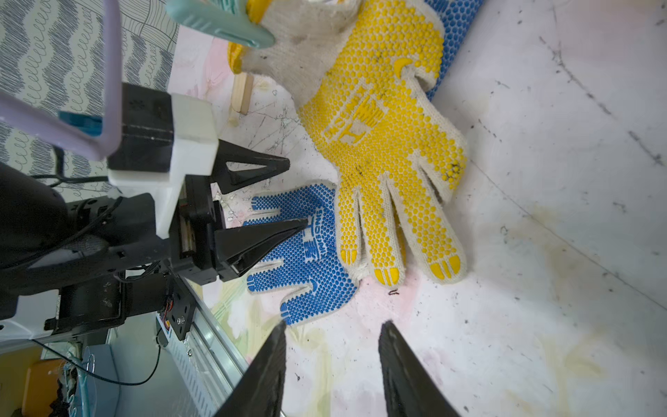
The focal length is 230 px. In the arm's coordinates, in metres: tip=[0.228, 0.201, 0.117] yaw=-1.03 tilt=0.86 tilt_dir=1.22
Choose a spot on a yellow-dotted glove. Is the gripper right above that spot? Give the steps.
Yellow-dotted glove: pixel (383, 144)
Where the gripper would land: (412, 295)
Gap right in the image ≈ -0.009 m
Gap up in the image ≈ 0.107 m
Image right, in the arm's axes = (cos(yaw), sin(yaw)) = (cos(-1.03), sin(-1.03)) = (0.515, -0.857)
Image up, in the arm's axes = (-sin(yaw), cos(yaw)) = (0.857, 0.515)
Move = gap right × image right + gap up × image up = -0.009 × (0.515, -0.857) + 0.107 × (0.857, 0.515) = (0.087, 0.063) m
Target = tip + move = (0.228, 0.201) + (0.087, 0.063) = (0.315, 0.264) m
Distance to move = √(0.087² + 0.063²) = 0.107 m
Lined up (within 0.02 m)? 0.107 ≥ 0.02, so no
